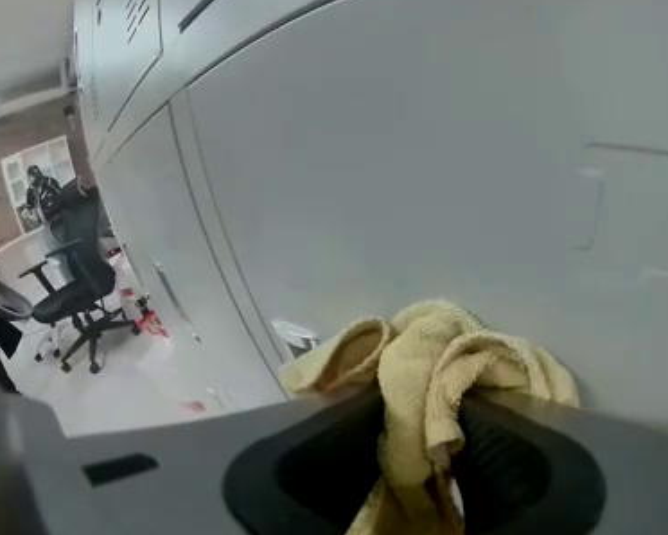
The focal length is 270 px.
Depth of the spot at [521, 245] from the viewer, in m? Roughly 0.059 m.
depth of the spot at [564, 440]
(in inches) Roughly 1.6 in.
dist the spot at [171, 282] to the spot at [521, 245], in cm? Roughly 39.6 cm.
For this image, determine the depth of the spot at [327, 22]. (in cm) Roughly 6.5 cm.
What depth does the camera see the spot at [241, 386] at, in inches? Roughly 16.0 in.
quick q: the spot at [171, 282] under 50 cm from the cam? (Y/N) Y.
